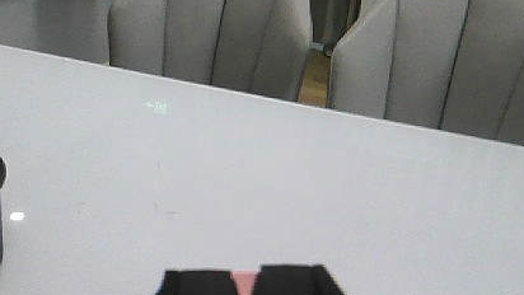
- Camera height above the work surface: 32.1 cm
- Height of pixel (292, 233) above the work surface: 0.0 cm
